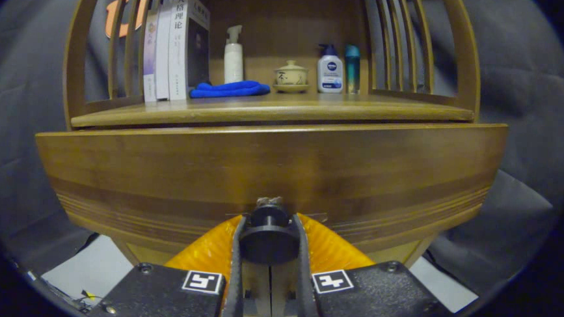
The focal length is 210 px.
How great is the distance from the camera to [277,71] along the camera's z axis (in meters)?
0.42

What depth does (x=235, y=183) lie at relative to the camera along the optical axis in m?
0.15

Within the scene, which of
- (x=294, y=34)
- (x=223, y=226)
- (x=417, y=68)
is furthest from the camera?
(x=294, y=34)

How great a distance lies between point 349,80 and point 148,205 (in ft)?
1.70

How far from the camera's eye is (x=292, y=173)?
0.502ft

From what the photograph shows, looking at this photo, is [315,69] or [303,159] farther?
[315,69]

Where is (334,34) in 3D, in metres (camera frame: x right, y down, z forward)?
(0.142, -0.359, 0.437)

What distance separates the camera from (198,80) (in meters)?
0.40

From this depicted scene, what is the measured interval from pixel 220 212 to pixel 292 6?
0.56 meters

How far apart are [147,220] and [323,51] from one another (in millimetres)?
517

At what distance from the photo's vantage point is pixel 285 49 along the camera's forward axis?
454 millimetres

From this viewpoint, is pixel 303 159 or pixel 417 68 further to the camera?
pixel 417 68

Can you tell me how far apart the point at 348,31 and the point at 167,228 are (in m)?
0.60

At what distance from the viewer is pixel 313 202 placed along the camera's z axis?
0.532 ft

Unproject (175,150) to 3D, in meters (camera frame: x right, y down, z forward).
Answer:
(-0.080, -0.005, 0.145)

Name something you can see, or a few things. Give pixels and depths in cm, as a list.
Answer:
- folded blue cloth [231,88]: 36.1 cm
- white pump bottle [233,56]: 41.9 cm
- white-and-blue bottle [330,69]: 44.7 cm
- small lidded pot [291,74]: 41.5 cm

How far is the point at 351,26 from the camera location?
424mm

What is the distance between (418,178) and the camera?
0.16 meters
